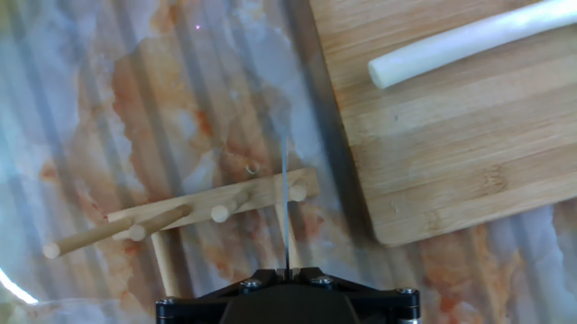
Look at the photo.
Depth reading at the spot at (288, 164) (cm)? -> Roughly 31.3 cm.
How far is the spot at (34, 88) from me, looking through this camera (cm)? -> Somewhere near 31.5 cm.
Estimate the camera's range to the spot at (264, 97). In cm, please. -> 31.1 cm.
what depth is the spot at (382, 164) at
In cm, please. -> The depth is 29.5 cm.
